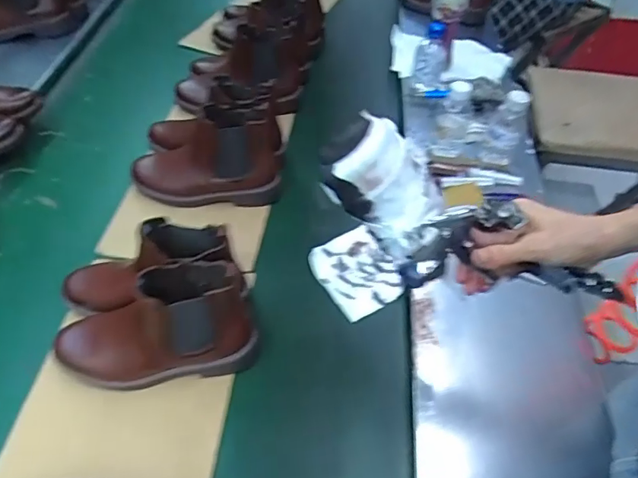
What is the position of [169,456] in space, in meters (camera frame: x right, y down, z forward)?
(-0.179, 0.259, 0.588)

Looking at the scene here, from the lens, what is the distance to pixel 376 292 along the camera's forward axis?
2.404 ft

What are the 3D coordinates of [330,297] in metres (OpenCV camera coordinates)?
(0.017, 0.086, 0.724)

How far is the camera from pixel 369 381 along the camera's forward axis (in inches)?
25.81

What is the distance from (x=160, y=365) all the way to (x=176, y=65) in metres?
0.841

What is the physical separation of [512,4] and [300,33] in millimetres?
738

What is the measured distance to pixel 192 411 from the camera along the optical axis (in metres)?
0.615

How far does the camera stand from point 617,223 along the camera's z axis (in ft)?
1.423

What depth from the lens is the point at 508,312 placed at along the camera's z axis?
2.461 feet

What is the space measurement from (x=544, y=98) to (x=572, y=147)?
0.467 ft

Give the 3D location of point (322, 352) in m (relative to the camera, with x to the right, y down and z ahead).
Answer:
(0.004, 0.154, 0.673)

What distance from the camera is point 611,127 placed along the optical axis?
3.598 feet

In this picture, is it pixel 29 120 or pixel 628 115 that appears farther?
pixel 628 115

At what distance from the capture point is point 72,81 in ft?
3.357

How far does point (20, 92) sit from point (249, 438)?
78.2 cm

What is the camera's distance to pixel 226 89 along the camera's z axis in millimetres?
816

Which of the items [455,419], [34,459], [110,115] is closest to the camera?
[34,459]

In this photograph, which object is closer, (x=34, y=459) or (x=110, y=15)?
(x=34, y=459)

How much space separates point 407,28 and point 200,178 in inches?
29.41

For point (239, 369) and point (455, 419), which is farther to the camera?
point (455, 419)

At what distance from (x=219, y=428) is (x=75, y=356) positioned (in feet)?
0.665

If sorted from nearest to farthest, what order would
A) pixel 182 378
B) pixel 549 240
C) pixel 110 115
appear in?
pixel 549 240, pixel 182 378, pixel 110 115

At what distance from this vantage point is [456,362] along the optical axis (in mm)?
780
